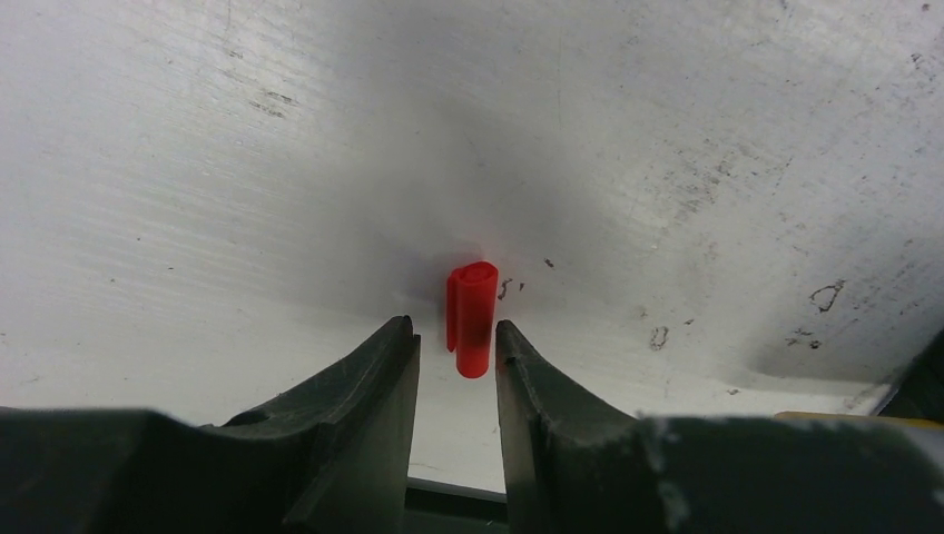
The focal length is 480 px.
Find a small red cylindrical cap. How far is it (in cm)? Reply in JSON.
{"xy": [473, 278], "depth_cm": 13.9}
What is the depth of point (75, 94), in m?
0.108
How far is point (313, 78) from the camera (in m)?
0.110
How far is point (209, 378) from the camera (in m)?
0.165
